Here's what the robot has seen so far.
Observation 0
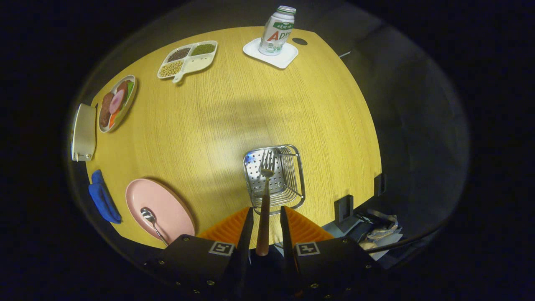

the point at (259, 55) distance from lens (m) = 0.268
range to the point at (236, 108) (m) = 0.259
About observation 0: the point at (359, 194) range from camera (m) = 0.333
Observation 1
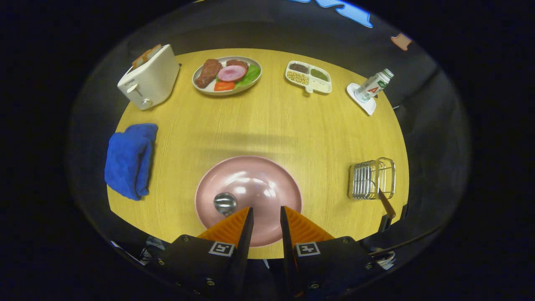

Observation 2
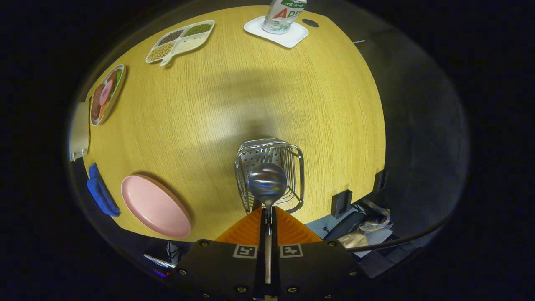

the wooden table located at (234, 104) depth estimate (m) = 0.215
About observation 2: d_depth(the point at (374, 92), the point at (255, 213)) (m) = 0.159
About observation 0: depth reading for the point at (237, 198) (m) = 0.255
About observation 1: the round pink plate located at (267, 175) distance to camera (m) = 0.256
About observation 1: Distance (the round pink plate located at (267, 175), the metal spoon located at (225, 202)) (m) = 0.103
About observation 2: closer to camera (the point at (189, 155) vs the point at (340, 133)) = point at (189, 155)
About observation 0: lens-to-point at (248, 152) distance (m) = 0.249
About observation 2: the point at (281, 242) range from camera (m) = 0.072
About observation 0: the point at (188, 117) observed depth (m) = 0.236
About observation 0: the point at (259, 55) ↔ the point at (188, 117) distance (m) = 0.260
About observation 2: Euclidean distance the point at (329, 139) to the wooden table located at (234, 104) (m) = 0.207
